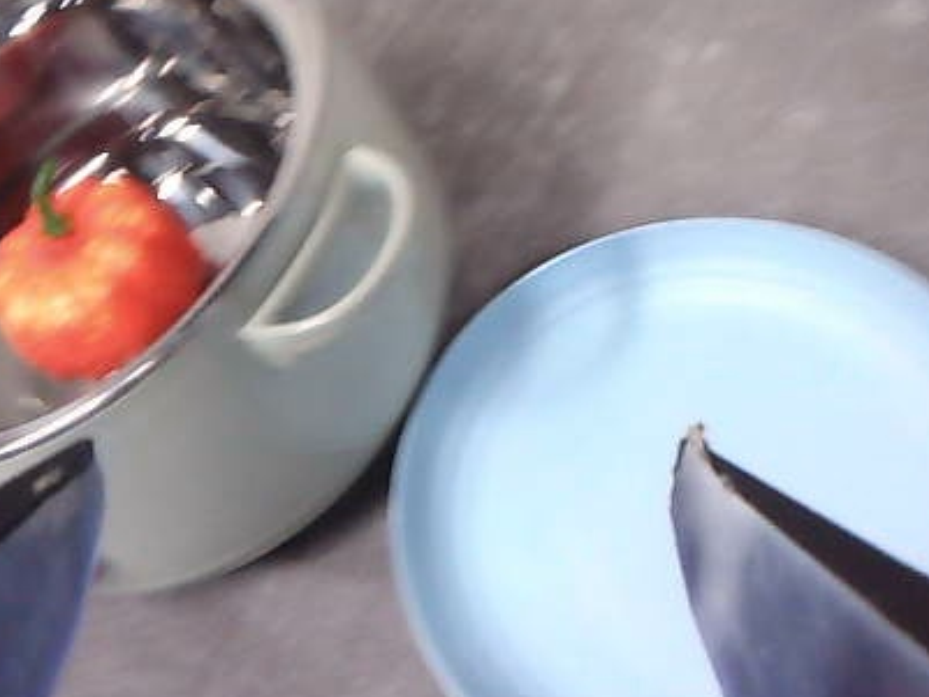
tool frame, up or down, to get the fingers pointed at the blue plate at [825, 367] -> Move the gripper down.
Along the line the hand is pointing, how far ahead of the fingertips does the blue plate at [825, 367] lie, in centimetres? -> 20.2 centimetres forward.
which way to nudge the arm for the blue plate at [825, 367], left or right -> The blue plate at [825, 367]? right.
